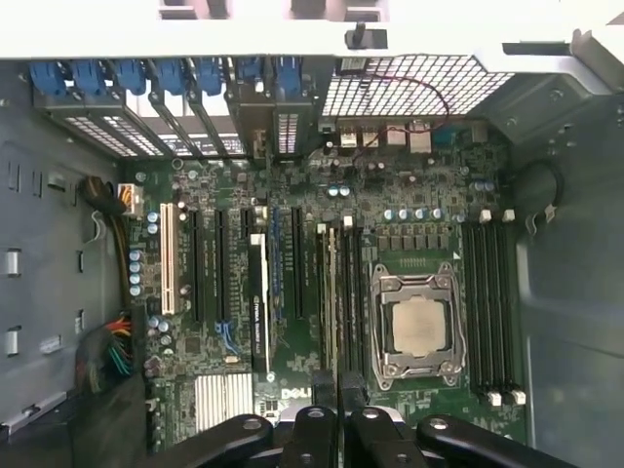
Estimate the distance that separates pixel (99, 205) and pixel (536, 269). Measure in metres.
about 0.33 m
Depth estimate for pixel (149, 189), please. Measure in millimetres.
about 312 mm
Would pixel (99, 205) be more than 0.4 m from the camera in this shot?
no
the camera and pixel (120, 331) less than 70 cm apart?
yes
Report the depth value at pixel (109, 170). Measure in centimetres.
about 29 cm
